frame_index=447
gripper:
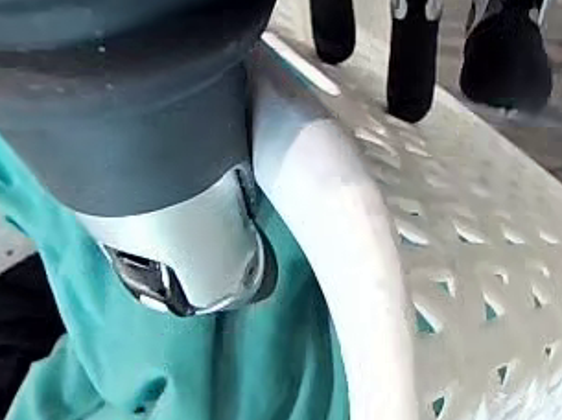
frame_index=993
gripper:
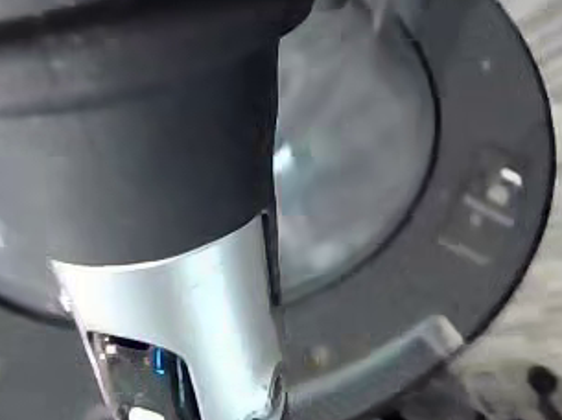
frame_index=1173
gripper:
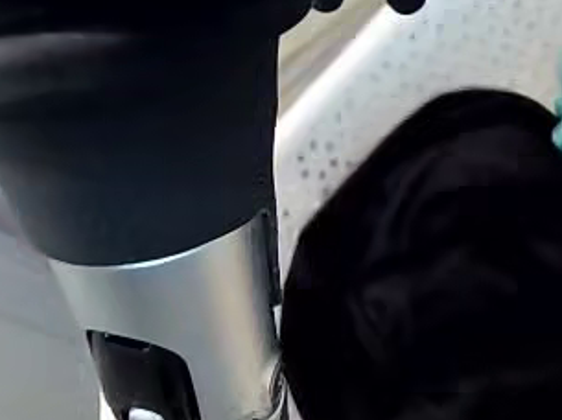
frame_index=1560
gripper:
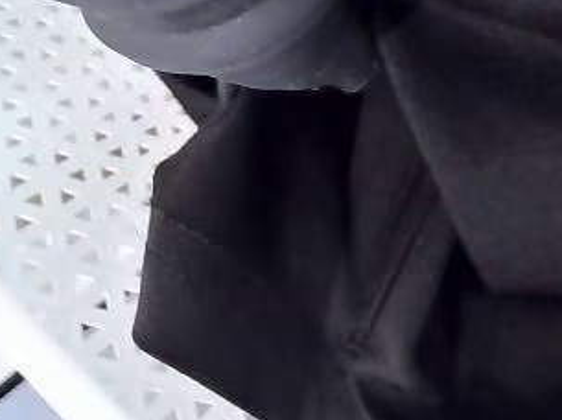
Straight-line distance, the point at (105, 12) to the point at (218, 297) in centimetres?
6.4
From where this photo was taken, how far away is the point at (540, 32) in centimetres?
6.8
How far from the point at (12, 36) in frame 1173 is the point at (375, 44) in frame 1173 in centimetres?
21.4
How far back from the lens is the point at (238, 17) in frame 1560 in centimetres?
6.3
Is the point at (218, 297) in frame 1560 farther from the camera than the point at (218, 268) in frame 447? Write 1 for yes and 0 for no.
1
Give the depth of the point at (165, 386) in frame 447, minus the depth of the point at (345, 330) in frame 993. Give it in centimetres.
-16.4
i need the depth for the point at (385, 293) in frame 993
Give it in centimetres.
30.0
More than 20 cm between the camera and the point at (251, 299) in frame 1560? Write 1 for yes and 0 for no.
0
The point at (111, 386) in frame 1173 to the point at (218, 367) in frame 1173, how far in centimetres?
1.5
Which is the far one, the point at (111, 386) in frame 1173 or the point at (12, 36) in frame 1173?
point at (111, 386) in frame 1173
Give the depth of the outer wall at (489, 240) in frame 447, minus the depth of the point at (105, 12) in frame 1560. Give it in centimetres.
4.7
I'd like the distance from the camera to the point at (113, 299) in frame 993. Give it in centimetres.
6.7
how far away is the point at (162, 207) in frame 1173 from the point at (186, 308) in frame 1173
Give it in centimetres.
1.5
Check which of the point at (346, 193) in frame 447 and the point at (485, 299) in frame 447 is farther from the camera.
point at (485, 299) in frame 447
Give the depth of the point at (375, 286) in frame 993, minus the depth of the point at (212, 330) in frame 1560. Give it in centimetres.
18.7
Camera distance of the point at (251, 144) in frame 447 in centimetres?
6.6
